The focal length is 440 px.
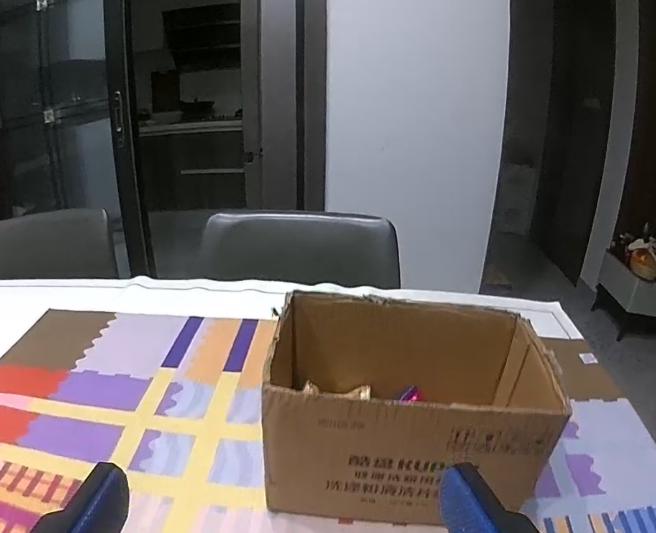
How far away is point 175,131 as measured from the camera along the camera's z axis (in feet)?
10.775

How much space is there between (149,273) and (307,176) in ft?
2.626

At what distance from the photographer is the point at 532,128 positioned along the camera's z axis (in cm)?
327.6

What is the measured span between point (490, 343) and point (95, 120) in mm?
1658

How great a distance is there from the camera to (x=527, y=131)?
3286 mm

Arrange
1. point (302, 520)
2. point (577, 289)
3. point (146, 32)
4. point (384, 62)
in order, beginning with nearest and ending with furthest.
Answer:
point (302, 520), point (384, 62), point (577, 289), point (146, 32)

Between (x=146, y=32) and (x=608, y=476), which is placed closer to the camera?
(x=608, y=476)

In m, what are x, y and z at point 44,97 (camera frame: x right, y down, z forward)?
(-1.114, -0.755, 1.450)

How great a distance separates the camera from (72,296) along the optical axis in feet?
2.408

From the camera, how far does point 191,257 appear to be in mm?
2616

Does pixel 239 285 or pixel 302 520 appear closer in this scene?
pixel 302 520

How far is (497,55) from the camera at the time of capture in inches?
50.18

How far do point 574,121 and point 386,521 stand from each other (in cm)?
330.2

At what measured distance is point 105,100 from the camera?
147.4cm

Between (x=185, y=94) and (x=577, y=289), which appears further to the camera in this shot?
(x=185, y=94)

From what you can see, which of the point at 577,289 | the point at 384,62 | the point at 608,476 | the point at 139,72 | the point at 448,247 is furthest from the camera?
the point at 139,72

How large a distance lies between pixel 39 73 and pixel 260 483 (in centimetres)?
182.2

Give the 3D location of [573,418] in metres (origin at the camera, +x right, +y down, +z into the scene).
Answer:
(0.320, 0.177, 0.481)

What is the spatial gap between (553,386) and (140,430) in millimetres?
420

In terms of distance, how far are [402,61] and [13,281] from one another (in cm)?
125.6

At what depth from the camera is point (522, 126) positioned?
3.289 meters

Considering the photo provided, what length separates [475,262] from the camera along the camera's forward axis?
1.575 meters

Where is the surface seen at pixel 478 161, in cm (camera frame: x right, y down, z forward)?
(51.4, -37.2, 142.7)
